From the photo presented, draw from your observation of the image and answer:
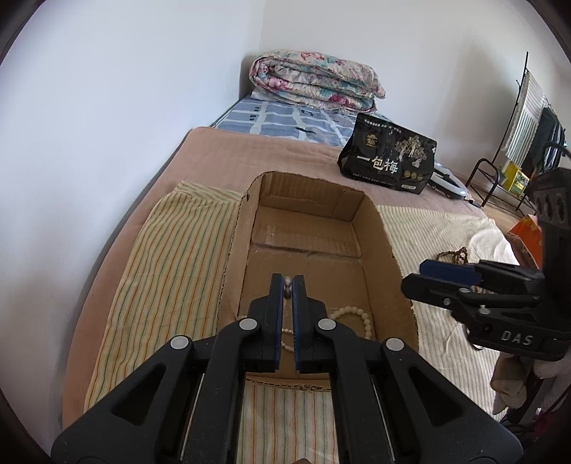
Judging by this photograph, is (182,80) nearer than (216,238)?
No

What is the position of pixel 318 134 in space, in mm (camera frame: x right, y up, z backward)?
(106, 304, -687)

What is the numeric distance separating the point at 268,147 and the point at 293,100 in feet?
2.233

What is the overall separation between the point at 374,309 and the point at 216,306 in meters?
0.178

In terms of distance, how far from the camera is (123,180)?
0.271 metres

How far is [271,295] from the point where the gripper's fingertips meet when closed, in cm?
3.4

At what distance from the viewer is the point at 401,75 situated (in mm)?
1234

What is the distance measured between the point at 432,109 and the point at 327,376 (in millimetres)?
2057

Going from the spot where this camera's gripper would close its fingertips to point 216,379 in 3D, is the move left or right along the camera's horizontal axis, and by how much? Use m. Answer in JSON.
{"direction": "left", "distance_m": 0.020}

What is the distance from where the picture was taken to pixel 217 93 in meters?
0.646

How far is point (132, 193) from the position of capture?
30.4cm

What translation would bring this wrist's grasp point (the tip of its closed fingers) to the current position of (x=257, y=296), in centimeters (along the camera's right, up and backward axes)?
(-3.1, -4.2, -9.8)

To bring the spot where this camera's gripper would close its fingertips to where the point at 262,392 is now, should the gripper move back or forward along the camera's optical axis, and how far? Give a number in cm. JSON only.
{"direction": "forward", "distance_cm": 2.8}

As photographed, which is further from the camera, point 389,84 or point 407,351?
point 389,84

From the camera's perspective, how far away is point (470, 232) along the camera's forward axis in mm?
413

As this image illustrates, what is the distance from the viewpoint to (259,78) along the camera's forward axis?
36.10 inches

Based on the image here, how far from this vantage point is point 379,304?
8.90 inches

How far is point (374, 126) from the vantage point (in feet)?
1.368

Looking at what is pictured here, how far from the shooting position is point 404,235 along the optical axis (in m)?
0.356

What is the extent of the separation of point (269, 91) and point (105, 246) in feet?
3.430

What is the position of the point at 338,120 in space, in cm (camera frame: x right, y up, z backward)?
(24.1, 48.5, -92.4)

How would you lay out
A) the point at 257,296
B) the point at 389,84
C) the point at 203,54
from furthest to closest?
the point at 389,84, the point at 203,54, the point at 257,296

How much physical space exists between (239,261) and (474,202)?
0.783 metres

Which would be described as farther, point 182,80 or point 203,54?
point 203,54

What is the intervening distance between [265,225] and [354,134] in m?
0.284

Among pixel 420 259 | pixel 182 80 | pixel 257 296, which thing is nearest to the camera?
pixel 257 296

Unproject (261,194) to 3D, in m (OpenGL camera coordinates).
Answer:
(-0.037, 0.046, -0.323)
